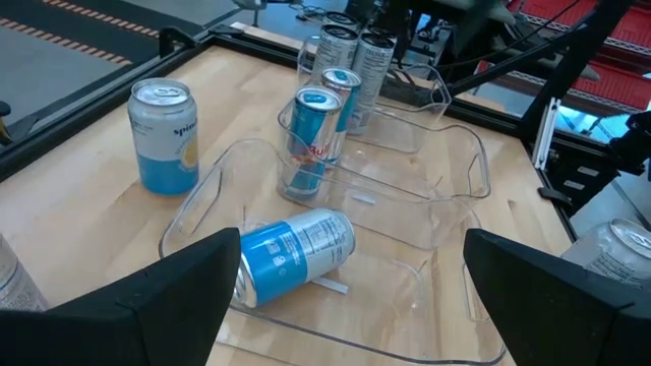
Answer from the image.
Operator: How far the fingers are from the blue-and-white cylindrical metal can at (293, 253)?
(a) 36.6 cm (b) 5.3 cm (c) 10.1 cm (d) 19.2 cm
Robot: d
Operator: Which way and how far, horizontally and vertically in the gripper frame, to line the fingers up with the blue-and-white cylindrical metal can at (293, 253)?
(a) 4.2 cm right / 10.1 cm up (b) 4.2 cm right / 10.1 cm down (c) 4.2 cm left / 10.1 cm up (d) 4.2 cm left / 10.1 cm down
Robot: d
